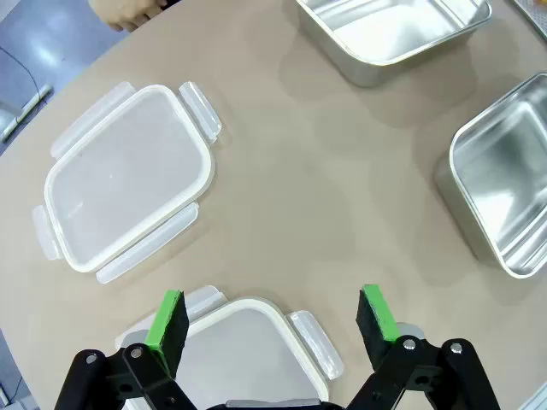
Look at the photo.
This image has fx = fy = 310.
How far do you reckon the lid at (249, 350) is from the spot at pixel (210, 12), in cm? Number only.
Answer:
34.2
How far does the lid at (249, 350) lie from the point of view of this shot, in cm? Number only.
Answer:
24.2
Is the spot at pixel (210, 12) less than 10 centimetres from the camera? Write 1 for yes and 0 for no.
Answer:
0
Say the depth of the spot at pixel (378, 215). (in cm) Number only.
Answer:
24.6
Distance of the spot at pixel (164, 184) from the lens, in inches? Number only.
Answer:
10.4
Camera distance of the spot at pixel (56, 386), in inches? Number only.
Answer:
10.2
